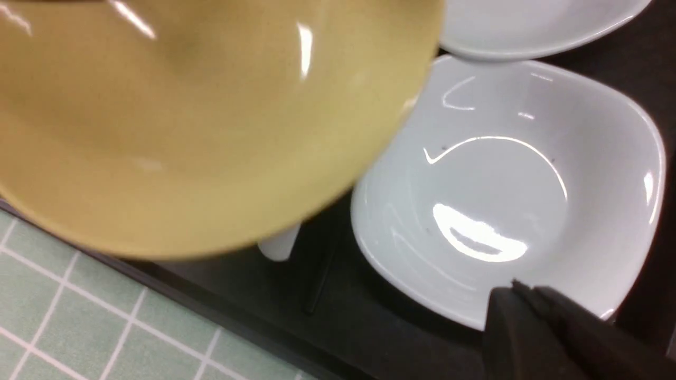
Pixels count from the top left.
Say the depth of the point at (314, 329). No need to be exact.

From the look of it, the point at (314, 329) is 24 centimeters from the camera.

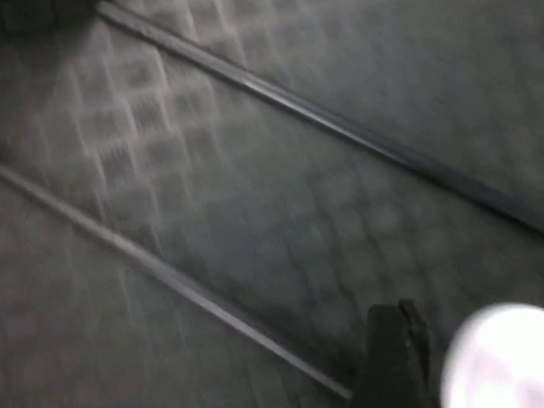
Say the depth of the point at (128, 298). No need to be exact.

From the look of it, the point at (128, 298) is 15 centimeters from the camera.

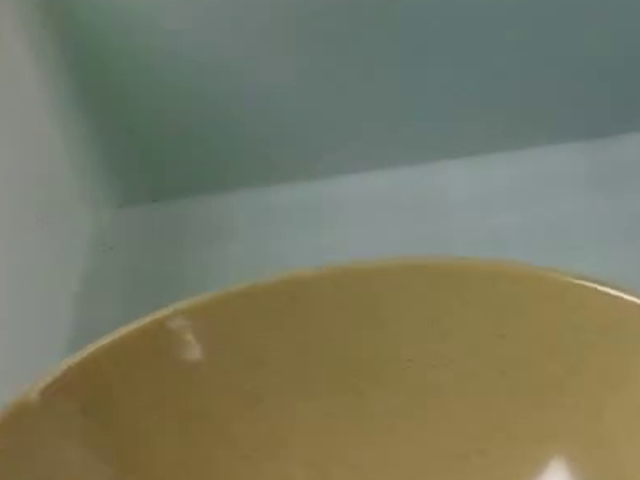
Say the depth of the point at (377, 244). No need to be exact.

From the look of it, the point at (377, 244) is 62 centimeters from the camera.

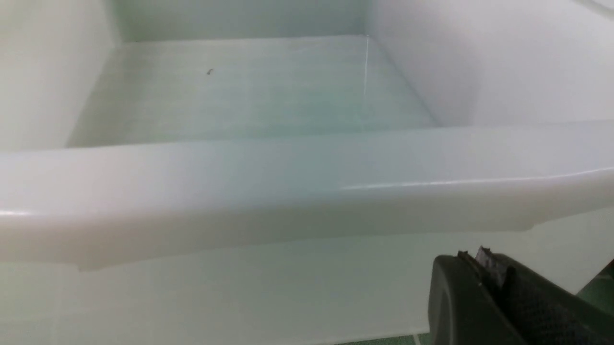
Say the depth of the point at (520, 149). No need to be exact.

From the look of it, the point at (520, 149) is 14 centimeters from the camera.

